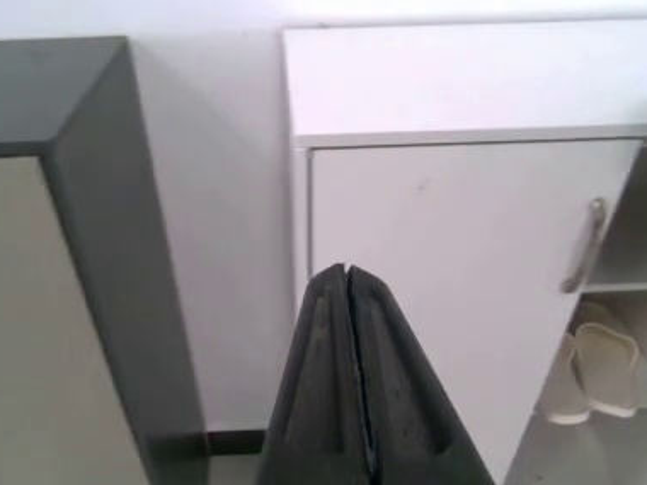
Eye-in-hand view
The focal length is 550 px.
Is the white slipper closer to the image's right edge than to its left edge?
Answer:
yes
Imagine arms parked at each side of the frame. Which arm, right or left, would need to stretch less to reach the white slipper?
Answer:
right
